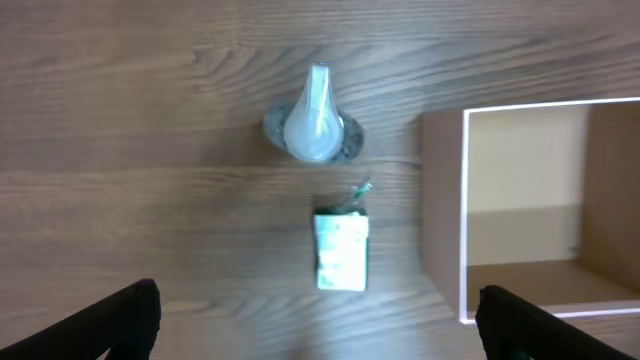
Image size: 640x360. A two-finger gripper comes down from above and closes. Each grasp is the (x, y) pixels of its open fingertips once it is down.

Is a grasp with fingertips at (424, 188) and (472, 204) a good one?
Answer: Yes

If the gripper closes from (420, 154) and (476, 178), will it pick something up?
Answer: Yes

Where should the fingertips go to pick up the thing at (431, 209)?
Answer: [[421, 203], [475, 222]]

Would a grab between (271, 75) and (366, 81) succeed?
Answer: Yes

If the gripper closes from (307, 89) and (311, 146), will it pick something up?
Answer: No

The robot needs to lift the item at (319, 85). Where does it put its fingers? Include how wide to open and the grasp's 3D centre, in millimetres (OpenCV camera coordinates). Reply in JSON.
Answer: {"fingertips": [[268, 116], [356, 120]], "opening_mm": 58, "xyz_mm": [-6, -42, 215]}

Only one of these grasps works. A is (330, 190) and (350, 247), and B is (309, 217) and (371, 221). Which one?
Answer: B

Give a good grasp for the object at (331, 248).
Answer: [[308, 247], [374, 245]]

